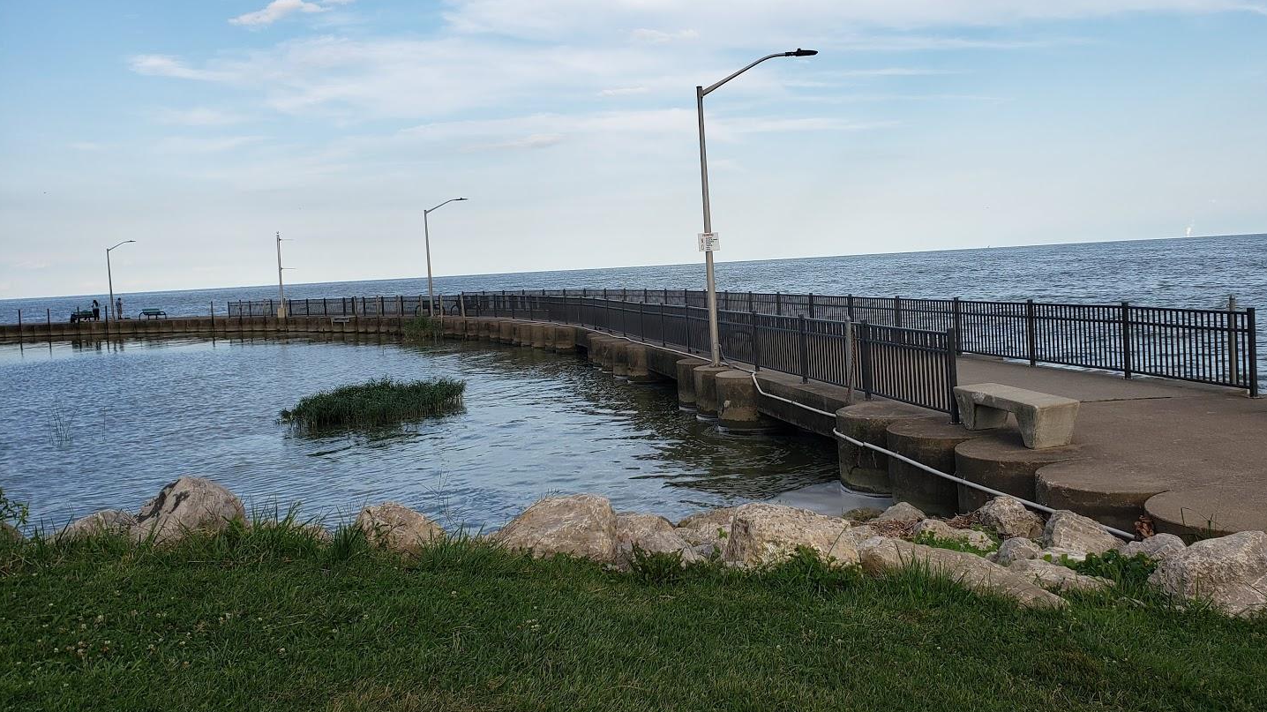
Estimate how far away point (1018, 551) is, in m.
7.46
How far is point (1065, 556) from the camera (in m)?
7.39
